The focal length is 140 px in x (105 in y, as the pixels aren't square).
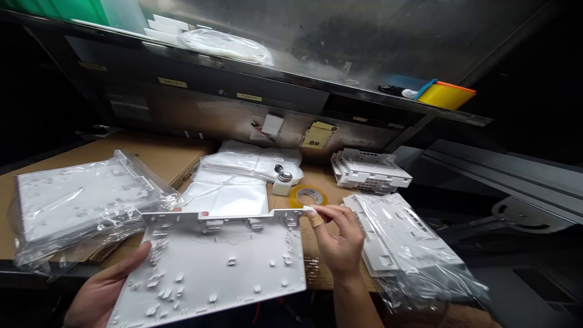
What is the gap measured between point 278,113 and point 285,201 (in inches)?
15.74

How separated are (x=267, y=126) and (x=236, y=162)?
0.20m

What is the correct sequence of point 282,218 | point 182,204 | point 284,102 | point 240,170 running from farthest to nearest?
point 284,102, point 240,170, point 182,204, point 282,218

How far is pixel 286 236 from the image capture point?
251mm

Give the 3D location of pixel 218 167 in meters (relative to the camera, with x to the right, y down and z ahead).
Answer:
(-0.226, 0.011, 0.454)

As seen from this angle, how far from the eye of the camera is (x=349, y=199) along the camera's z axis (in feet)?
1.51

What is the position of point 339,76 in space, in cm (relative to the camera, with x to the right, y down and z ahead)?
(14.3, -33.1, 40.3)

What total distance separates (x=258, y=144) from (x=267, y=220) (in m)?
0.44

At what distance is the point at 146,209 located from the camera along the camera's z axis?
28.1 centimetres

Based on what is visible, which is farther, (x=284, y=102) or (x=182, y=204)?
(x=284, y=102)

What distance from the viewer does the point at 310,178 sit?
0.58m

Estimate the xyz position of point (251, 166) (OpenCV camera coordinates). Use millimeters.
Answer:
(-126, 5, 470)

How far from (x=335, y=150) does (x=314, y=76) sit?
376 mm

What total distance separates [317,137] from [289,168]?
0.661 ft

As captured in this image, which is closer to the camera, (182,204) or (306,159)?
(182,204)

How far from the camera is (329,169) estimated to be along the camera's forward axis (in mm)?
632

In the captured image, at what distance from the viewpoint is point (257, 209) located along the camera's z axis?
37.8 cm

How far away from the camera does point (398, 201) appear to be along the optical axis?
1.481 ft

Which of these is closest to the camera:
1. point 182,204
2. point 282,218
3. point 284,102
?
point 282,218

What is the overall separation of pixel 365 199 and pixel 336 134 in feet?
1.06

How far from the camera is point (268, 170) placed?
0.47 m

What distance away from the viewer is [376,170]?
508 millimetres
